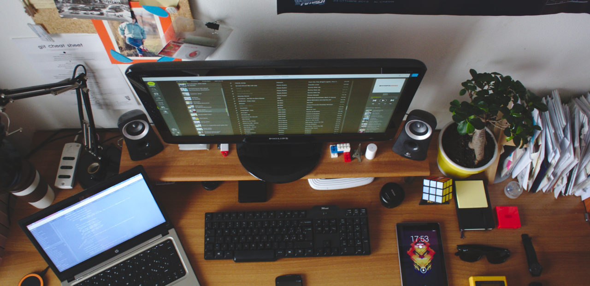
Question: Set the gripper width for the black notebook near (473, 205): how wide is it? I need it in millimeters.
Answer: 86

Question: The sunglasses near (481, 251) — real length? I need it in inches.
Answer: 5.2

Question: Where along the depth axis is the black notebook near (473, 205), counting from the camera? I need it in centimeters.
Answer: 100.9

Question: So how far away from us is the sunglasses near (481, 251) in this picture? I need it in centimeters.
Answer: 94.5

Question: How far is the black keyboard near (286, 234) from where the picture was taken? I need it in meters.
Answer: 0.995

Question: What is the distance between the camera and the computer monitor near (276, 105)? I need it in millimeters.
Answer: 816

